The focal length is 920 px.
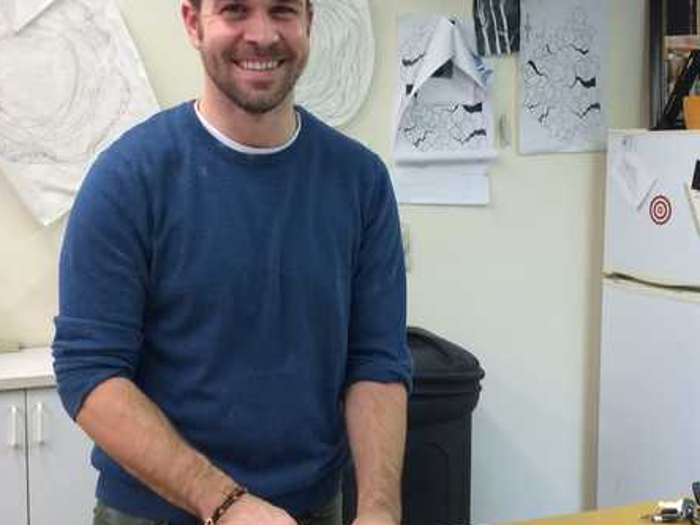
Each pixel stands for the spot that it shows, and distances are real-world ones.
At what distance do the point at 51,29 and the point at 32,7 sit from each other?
0.08 meters

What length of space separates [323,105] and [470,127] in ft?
1.71

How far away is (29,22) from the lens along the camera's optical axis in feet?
8.44

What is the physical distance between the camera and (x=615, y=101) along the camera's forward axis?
3.33m

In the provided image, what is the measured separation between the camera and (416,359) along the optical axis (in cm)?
279

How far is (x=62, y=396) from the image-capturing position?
1.26 m

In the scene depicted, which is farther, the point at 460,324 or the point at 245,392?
the point at 460,324

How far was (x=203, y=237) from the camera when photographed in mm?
1327

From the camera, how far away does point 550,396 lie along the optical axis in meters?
3.37

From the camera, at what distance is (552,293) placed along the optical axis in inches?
131

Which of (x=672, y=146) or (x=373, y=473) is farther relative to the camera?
(x=672, y=146)

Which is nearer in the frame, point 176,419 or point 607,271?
point 176,419

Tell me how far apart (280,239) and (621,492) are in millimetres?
2222

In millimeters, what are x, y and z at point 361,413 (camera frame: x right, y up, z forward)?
(17, -238, 1449)

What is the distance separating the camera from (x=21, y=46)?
101 inches

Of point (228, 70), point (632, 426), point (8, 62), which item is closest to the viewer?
point (228, 70)

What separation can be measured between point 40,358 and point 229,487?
1484mm

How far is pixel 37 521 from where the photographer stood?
7.64 ft

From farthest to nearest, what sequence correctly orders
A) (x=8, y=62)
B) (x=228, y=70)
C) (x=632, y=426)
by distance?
(x=632, y=426)
(x=8, y=62)
(x=228, y=70)

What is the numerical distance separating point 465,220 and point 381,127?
0.44 meters

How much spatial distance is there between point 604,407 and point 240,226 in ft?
7.35

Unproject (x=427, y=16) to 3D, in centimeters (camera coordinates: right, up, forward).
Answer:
(25, 81, 305)

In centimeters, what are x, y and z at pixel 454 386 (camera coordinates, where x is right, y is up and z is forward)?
(31, -37, 272)
